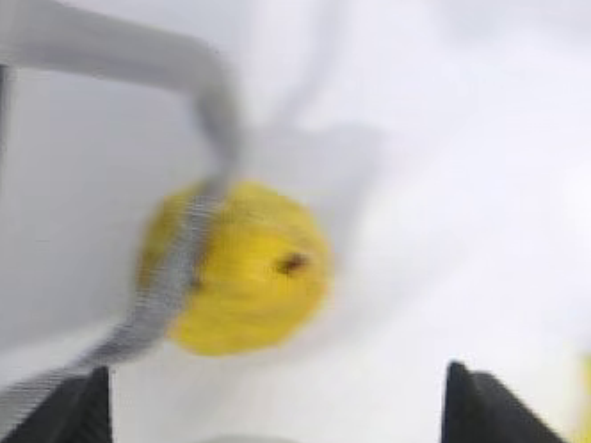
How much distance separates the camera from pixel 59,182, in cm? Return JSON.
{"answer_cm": 36.5}
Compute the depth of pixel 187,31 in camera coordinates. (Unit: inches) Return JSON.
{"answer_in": 14.7}
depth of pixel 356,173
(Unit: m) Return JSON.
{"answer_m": 0.351}
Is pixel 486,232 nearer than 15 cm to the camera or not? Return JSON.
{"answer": false}
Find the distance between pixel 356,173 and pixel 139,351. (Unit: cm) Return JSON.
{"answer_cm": 11.1}
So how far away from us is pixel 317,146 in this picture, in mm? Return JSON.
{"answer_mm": 356}
